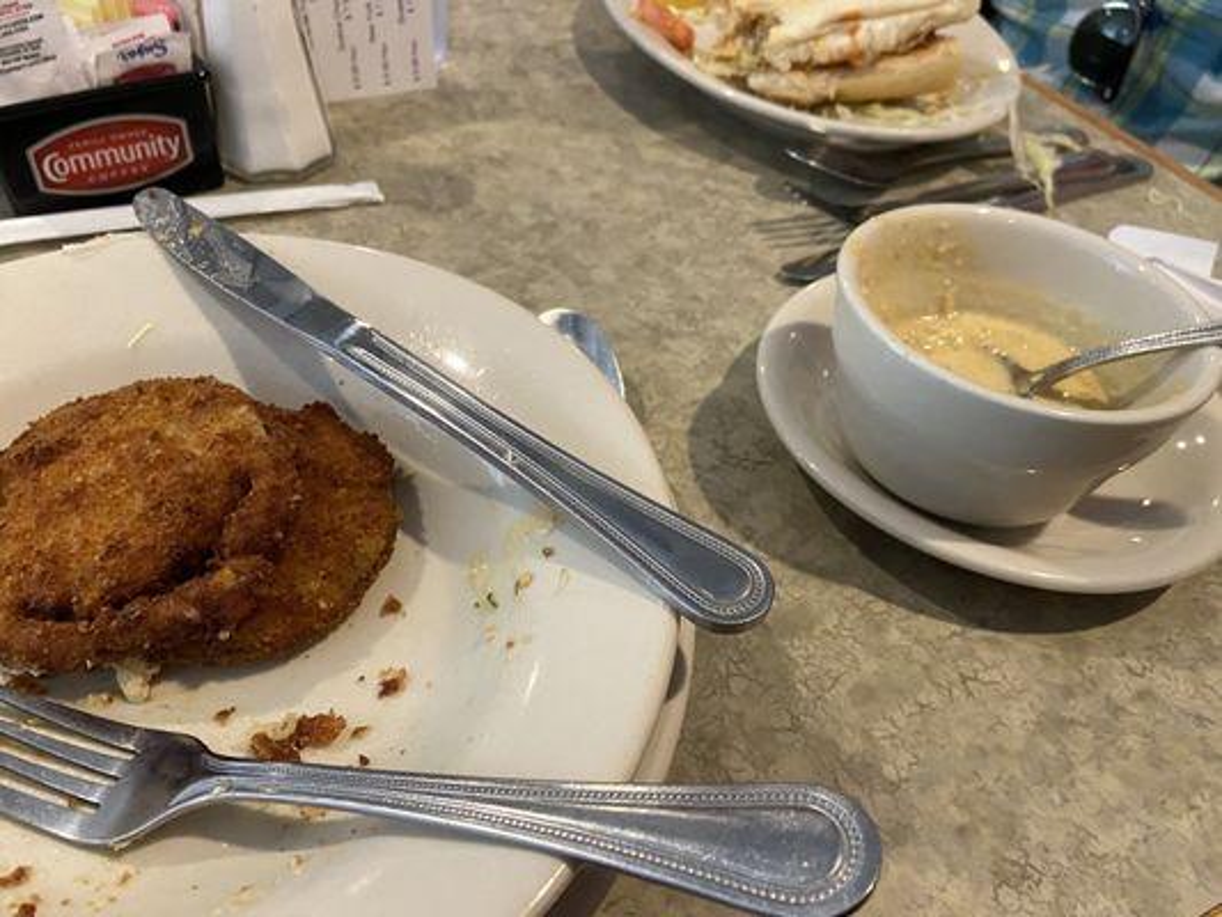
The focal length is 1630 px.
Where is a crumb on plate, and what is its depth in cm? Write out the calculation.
Location: (296, 737)
Endpoints: (251, 753), (347, 720)
Size in the image = sqrt((347 - 251)^2 + (753 - 720)^2) = 102 px
Real size: about 2.6 cm
Depth = focal length * real size / size in the image = 1630 * 2.6 / 102 = 41.5 cm
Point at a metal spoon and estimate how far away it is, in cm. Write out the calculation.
Location: (588, 342)
Endpoints: (555, 310), (624, 395)
Size in the image = sqrt((624 - 555)^2 + (395 - 310)^2) = 109 px
Real size: about 3.6 cm
Depth = focal length * real size / size in the image = 1630 * 3.6 / 109 = 53.8 cm
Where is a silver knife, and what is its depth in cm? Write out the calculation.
Location: (473, 422)
Endpoints: (134, 202), (762, 615)
Size in the image = sqrt((762 - 134)^2 + (615 - 202)^2) = 752 px
Real size: about 20.0 cm
Depth = focal length * real size / size in the image = 1630 * 20.0 / 752 = 43.4 cm
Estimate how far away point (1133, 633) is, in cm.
47.3
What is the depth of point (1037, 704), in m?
0.45
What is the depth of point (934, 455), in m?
0.45
